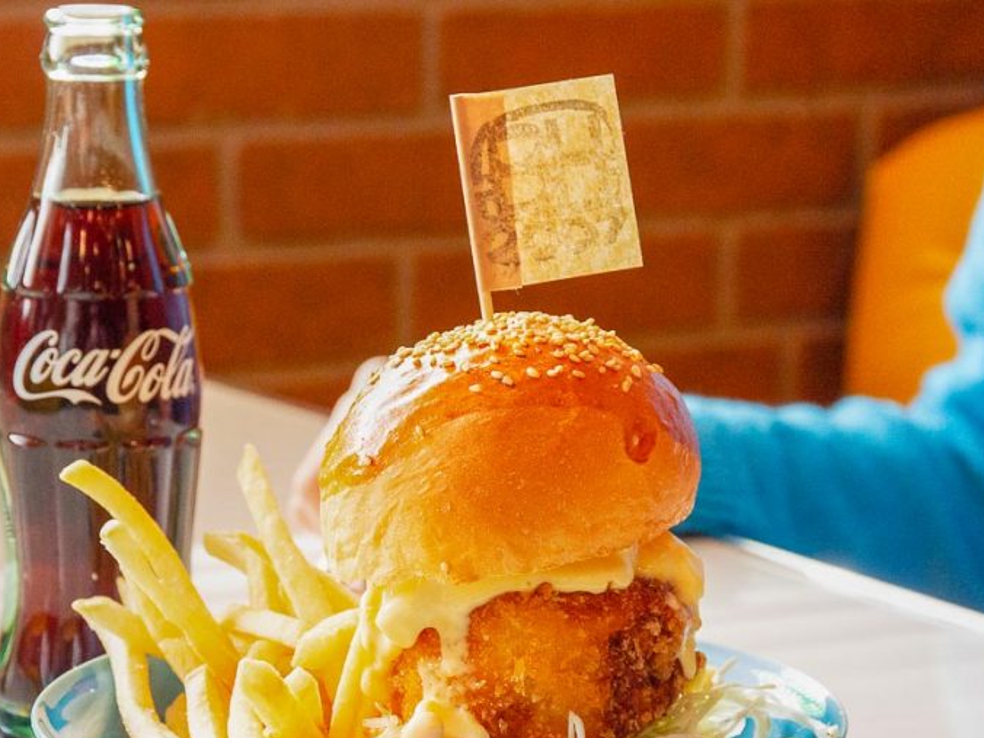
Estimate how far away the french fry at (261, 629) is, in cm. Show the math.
Endpoints: (223, 615), (301, 634)
True size ≈ 2.1 cm
Size in the image = √((301 − 223)² + (634 − 615)²) = 80 px
Focal length ≈ 3480 px
Distance = focal length × true size / size in the image = 3480 × 2.1 / 80 = 91.3 cm
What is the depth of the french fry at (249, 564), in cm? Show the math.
Endpoints: (222, 532), (290, 615)
True size ≈ 2.9 cm
Size in the image = √((290 − 222)² + (615 − 532)²) = 107 px
Distance = focal length × true size / size in the image = 3480 × 2.9 / 107 = 94.3 cm
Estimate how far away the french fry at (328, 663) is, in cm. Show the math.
Endpoints: (356, 610), (325, 703)
True size ≈ 2.4 cm
Size in the image = √((356 − 325)² + (703 − 610)²) = 98 px
Distance = focal length × true size / size in the image = 3480 × 2.4 / 98 = 85.2 cm
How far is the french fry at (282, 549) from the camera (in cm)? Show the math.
Endpoints: (246, 446), (350, 608)
True size ≈ 5.0 cm
Size in the image = √((350 − 246)² + (608 − 446)²) = 193 px
Distance = focal length × true size / size in the image = 3480 × 5.0 / 193 = 90.2 cm
